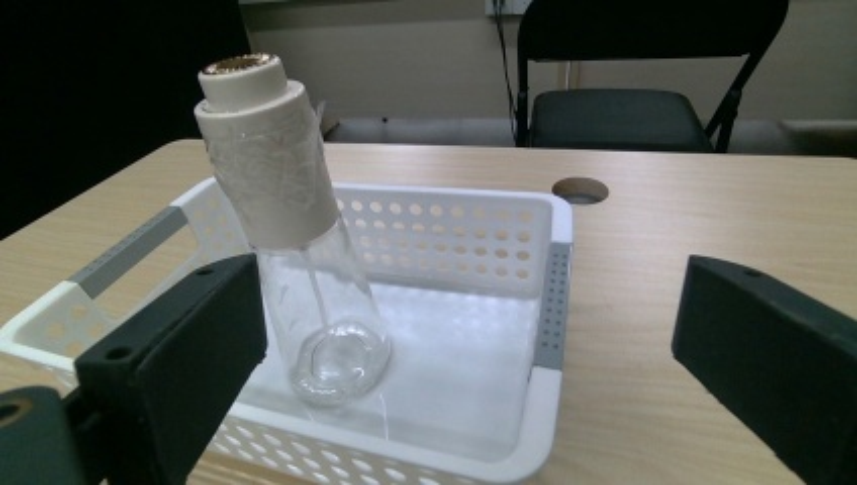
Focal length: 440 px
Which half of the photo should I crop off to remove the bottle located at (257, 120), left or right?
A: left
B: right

A

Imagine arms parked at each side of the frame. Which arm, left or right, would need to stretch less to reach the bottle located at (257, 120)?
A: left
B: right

A

